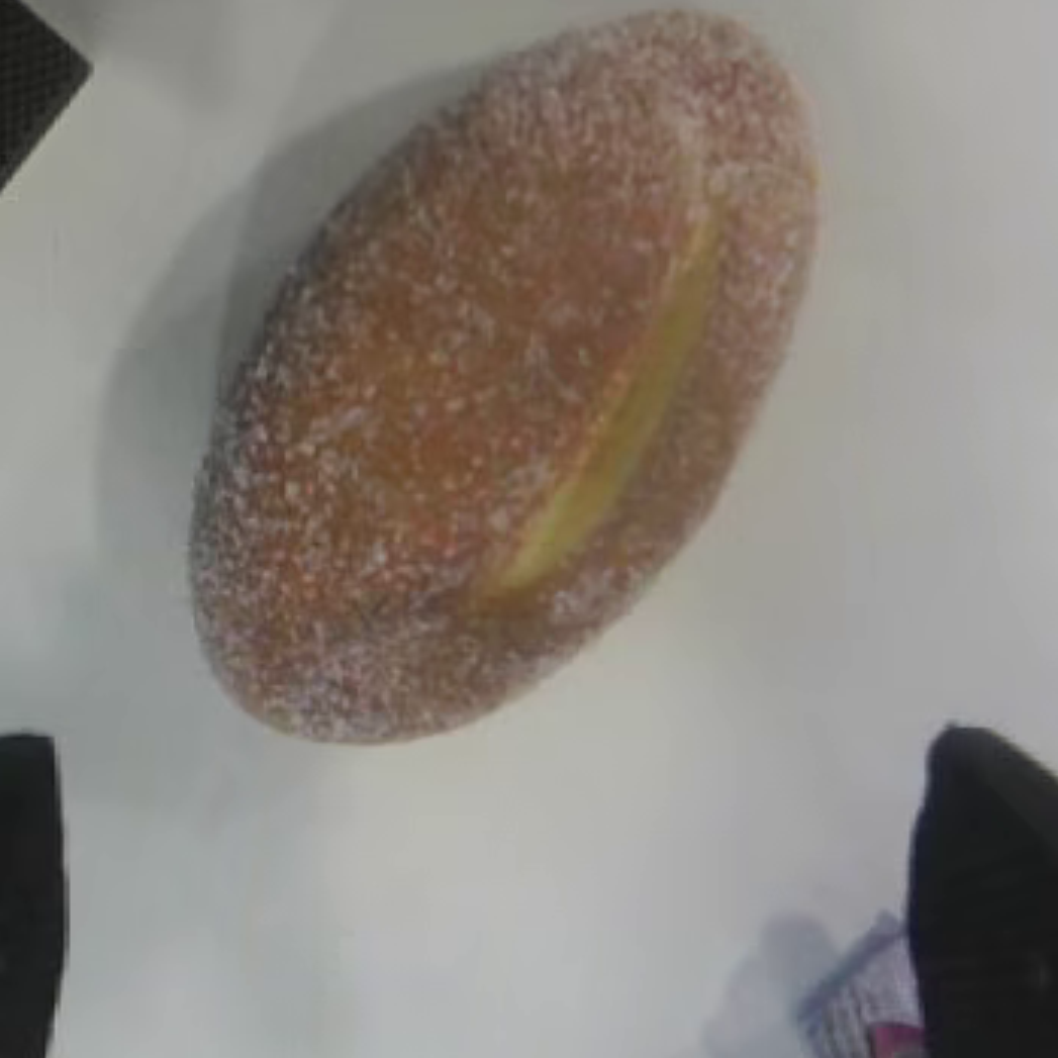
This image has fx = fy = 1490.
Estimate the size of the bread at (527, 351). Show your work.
Actual span: about 11.3 cm
Opposite edges: (268, 724), (748, 34)
Span in pixels = sqrt((748 - 268)^2 + (724 - 34)^2) = 841 px
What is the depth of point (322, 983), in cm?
23.3
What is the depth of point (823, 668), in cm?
23.1
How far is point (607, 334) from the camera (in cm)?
17.5
